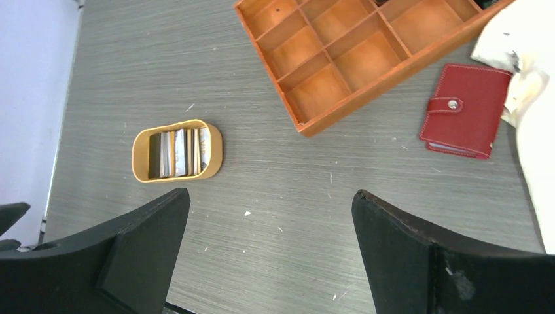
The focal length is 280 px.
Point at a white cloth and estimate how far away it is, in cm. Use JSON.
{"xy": [515, 47], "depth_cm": 31.3}
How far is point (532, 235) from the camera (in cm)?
31.8
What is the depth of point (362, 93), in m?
0.373
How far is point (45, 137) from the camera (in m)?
0.777
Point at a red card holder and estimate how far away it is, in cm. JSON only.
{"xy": [465, 104], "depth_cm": 34.3}
